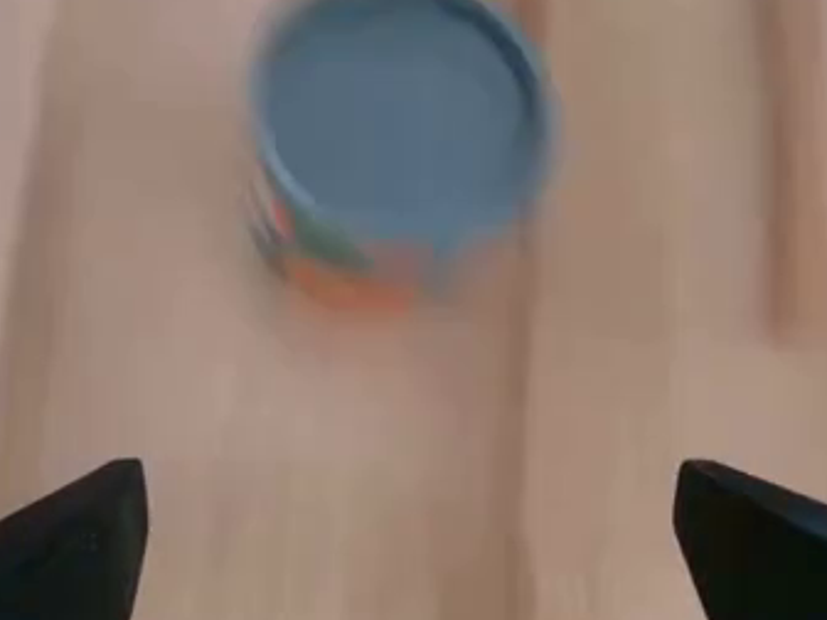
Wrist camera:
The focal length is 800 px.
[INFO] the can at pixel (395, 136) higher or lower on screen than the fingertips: higher
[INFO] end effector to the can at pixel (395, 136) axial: 0.079 m
